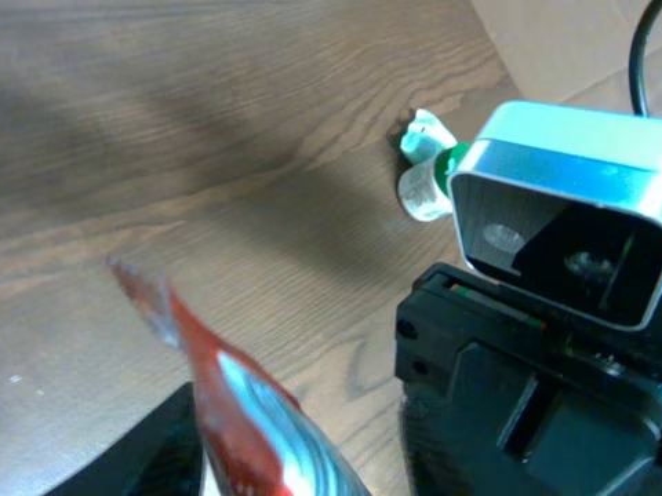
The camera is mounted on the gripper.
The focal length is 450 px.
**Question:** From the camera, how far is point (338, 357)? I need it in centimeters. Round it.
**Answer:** It's about 44 cm away.

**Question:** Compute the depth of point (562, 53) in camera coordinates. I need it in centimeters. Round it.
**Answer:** I'd say 74 cm.

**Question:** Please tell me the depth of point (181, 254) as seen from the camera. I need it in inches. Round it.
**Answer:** Roughly 15 in from the viewpoint.

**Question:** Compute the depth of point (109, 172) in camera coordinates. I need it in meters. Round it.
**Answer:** I'd say 0.35 m.

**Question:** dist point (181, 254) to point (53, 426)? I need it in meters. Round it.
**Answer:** Just about 0.16 m.

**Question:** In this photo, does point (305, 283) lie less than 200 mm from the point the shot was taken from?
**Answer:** No.

